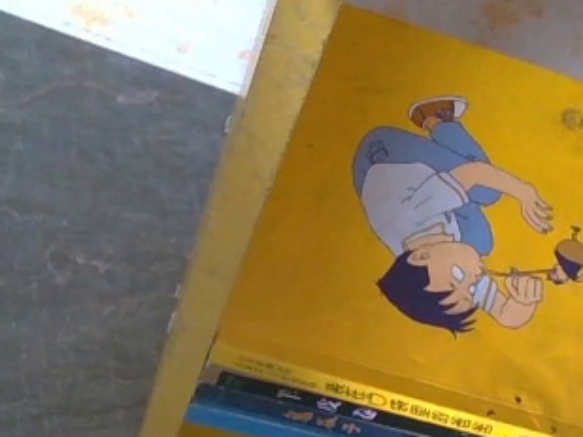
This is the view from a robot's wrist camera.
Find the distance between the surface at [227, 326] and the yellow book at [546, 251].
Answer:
12.0 cm
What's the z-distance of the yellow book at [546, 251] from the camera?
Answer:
26.6 cm
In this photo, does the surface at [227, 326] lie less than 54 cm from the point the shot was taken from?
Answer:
Yep
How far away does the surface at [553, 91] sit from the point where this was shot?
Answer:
29.2 cm
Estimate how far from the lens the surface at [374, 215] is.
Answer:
26.5 cm
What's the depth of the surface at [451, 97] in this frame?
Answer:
28.8 cm
